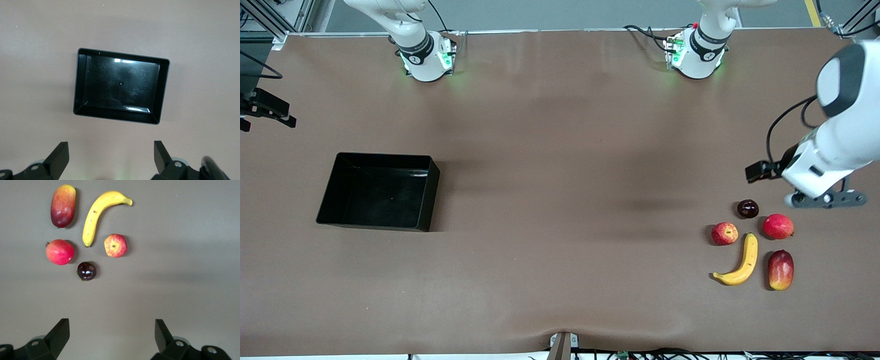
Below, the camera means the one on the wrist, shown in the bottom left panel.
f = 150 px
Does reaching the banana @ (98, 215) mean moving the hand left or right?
left
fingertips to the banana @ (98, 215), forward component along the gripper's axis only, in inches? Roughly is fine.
11 inches
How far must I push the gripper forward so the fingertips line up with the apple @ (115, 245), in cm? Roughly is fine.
25 centimeters
